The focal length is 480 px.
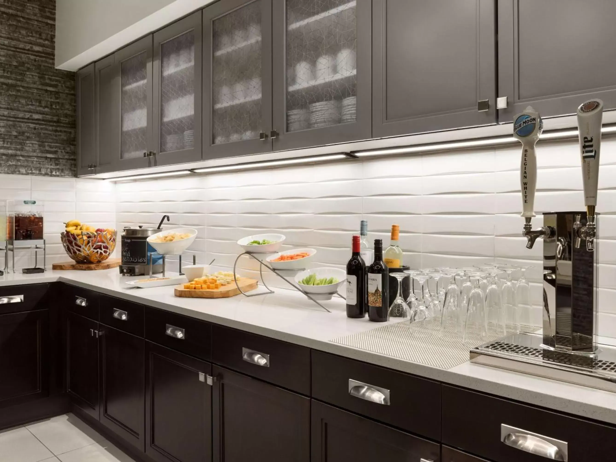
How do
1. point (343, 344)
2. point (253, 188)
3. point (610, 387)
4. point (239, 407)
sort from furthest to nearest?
1. point (253, 188)
2. point (239, 407)
3. point (343, 344)
4. point (610, 387)

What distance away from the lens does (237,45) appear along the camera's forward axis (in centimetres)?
238

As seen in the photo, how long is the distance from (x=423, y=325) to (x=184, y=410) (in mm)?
1138

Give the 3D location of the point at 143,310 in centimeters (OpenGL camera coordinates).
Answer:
(-82, -39, -236)

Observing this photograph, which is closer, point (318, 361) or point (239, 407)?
point (318, 361)

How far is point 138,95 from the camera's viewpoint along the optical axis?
3.06 meters

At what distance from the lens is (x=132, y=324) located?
2429 millimetres

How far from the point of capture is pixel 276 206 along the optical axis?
272cm

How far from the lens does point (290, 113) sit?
215cm

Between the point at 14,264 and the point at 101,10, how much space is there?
1.90 meters

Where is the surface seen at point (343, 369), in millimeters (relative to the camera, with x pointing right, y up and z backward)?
(107, -424, -1468)

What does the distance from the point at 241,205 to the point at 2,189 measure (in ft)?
6.12

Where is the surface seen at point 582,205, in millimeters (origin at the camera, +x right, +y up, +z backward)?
(943, 88, -1677)

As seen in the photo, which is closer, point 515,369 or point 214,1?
point 515,369

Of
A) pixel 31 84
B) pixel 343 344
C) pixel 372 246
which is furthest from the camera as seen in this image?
pixel 31 84

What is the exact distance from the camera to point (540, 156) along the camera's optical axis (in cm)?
176

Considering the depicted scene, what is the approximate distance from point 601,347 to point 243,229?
1996 mm

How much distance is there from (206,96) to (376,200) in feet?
3.53

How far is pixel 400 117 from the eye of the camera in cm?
174

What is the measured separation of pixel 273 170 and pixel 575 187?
1.55 metres

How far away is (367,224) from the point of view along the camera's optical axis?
218 centimetres

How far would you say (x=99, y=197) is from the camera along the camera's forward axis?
153 inches
